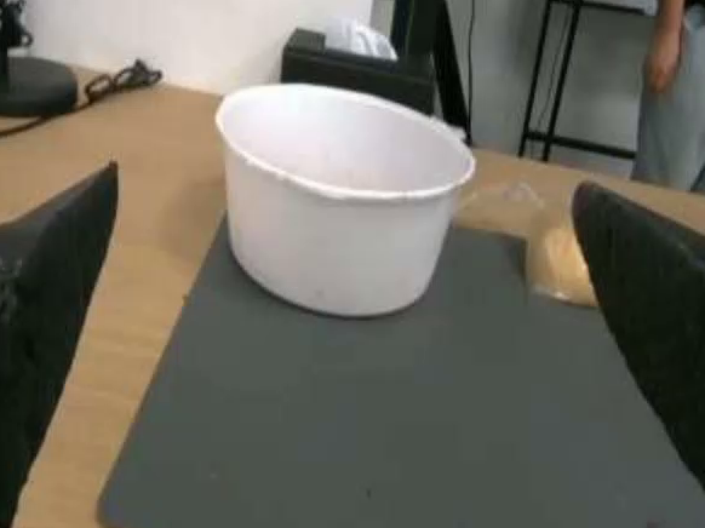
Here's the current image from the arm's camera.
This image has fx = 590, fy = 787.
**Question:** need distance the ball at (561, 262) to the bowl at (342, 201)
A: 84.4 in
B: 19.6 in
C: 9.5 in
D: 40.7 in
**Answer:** C

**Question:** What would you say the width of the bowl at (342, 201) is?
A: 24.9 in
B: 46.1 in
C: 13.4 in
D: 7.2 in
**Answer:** D

